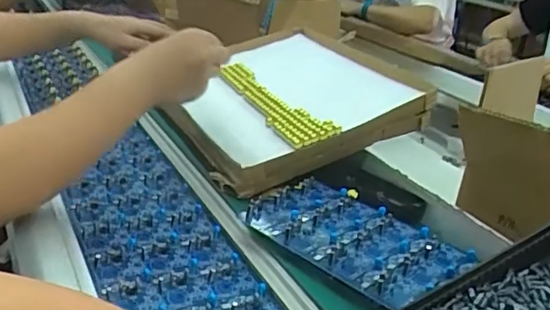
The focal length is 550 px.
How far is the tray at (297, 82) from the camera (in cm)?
78.6
